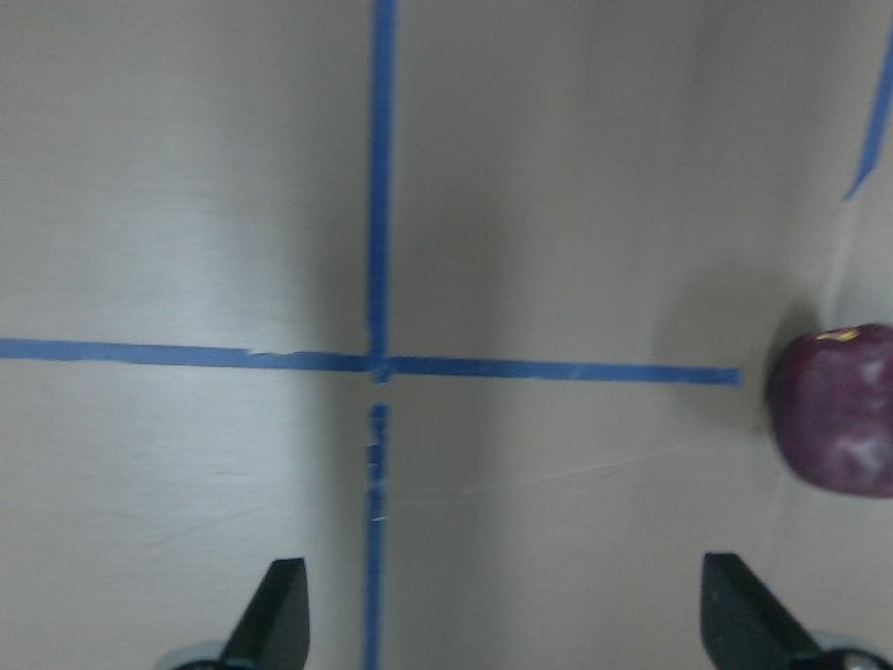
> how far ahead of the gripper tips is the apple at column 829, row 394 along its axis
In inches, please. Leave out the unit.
5.9
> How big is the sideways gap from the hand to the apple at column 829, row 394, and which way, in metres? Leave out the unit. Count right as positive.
0.166
